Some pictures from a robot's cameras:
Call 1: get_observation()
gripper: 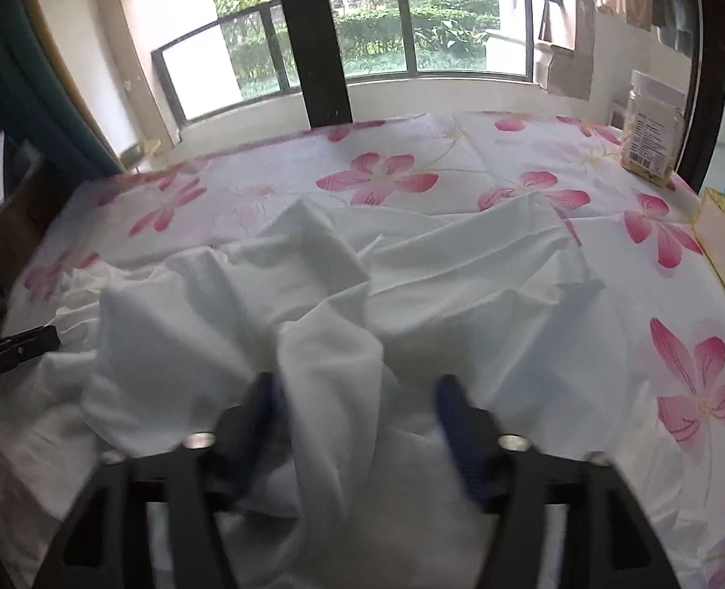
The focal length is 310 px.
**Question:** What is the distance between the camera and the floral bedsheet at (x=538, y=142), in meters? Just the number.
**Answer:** 0.267

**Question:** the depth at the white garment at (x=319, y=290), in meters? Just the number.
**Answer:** 0.134

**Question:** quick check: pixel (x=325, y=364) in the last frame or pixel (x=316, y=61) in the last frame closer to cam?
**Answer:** pixel (x=325, y=364) in the last frame

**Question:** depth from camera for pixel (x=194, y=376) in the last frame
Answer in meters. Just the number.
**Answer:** 0.110

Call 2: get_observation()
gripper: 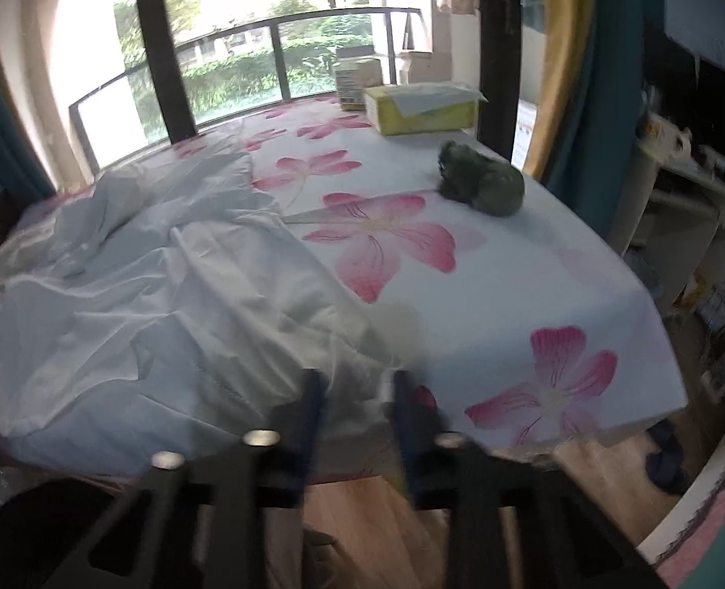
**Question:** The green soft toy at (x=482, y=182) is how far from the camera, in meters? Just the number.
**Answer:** 0.190

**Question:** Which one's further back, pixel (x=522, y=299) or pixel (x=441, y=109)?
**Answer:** pixel (x=441, y=109)

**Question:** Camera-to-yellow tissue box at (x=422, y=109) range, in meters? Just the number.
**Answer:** 0.292

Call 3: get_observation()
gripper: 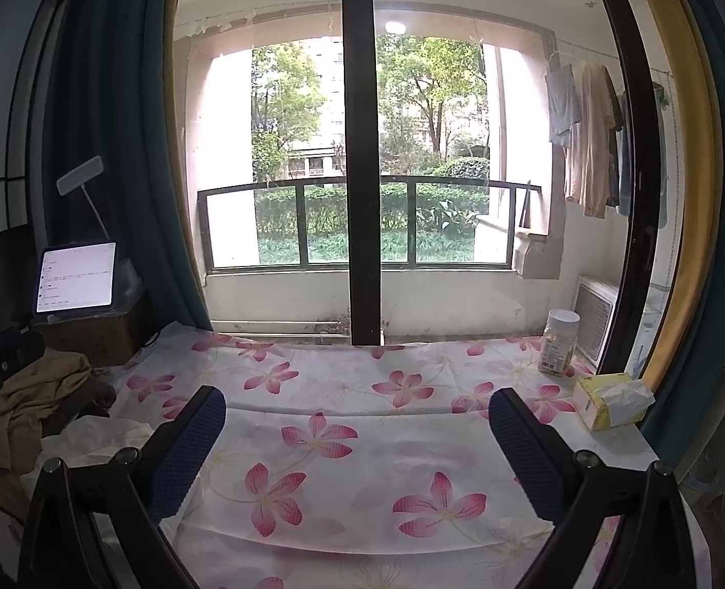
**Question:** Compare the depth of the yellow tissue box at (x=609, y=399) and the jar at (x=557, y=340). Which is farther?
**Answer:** jar

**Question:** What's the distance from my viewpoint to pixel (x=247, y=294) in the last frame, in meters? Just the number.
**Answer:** 2.137

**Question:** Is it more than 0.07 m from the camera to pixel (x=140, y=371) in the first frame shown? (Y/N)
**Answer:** Y

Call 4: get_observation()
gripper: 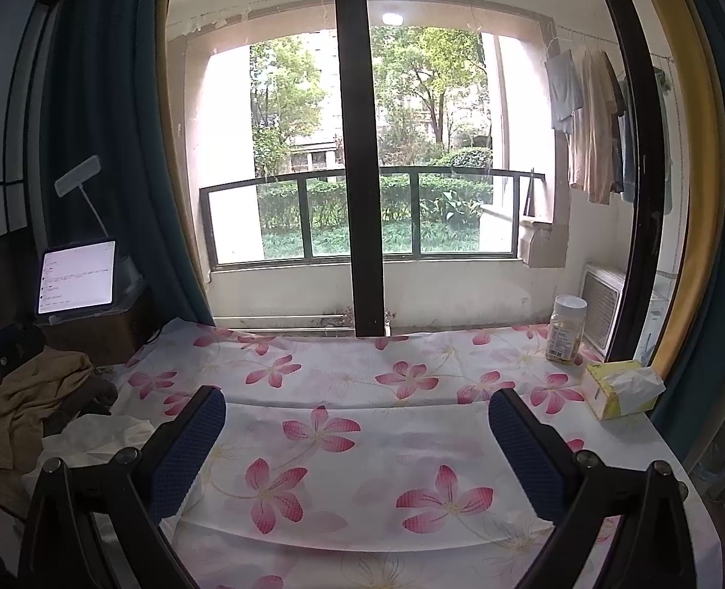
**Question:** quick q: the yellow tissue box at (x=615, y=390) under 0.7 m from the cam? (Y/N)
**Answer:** Y

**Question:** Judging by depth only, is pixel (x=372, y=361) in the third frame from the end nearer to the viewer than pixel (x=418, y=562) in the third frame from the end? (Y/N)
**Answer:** Y

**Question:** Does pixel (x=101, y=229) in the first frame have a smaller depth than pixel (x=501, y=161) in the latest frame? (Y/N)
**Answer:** Y

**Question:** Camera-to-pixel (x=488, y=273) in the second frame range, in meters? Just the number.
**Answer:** 0.161

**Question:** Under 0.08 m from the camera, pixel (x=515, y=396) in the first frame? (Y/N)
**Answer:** N

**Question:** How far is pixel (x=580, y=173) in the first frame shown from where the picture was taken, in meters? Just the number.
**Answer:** 0.222

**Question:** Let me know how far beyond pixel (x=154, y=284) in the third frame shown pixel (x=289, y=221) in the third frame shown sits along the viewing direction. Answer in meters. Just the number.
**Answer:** 1.456

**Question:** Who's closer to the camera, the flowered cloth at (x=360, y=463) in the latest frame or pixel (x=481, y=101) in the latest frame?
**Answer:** flowered cloth at (x=360, y=463) in the latest frame

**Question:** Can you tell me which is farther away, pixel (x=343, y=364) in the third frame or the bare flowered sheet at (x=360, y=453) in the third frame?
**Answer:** pixel (x=343, y=364) in the third frame

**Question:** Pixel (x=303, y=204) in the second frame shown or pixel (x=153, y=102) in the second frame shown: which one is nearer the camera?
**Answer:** pixel (x=303, y=204) in the second frame shown

